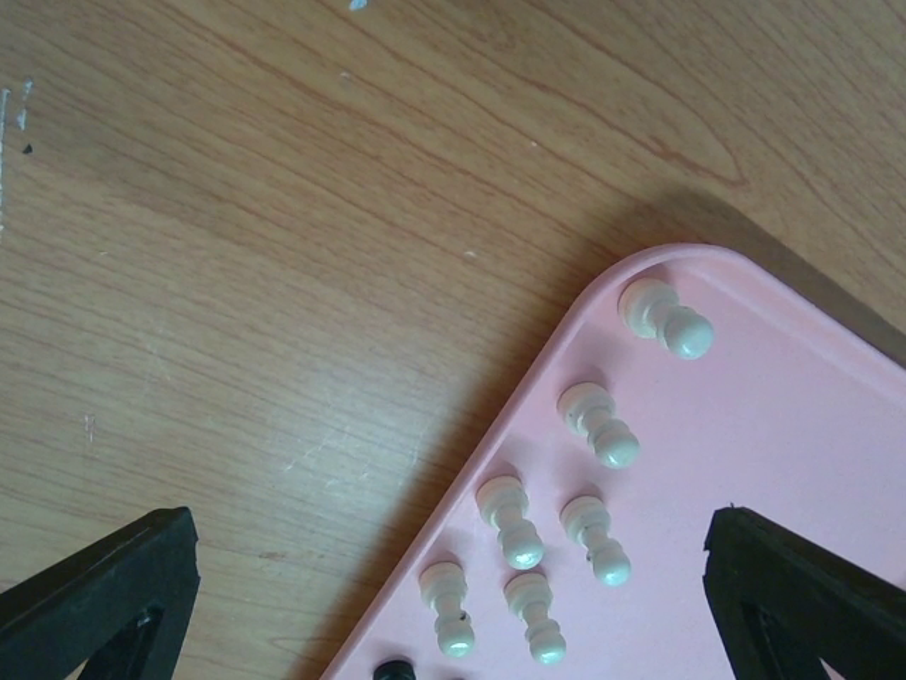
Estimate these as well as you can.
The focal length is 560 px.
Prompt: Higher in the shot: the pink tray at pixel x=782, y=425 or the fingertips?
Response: The pink tray at pixel x=782, y=425.

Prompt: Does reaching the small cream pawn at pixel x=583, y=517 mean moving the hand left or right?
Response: Right.

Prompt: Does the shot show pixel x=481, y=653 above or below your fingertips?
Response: Below.

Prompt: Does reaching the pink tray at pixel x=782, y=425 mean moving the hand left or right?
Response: Right.

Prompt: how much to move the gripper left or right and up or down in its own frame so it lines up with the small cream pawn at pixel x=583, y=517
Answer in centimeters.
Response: Right by 4.3 cm and down by 5.5 cm.

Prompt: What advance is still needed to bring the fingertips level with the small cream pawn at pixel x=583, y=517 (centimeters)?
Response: Approx. 6.6 cm.

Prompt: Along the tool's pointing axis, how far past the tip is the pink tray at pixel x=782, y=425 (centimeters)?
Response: Approx. 8.6 cm.

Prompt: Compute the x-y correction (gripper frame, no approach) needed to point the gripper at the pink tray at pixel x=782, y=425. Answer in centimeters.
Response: Right by 11.2 cm and down by 3.3 cm.

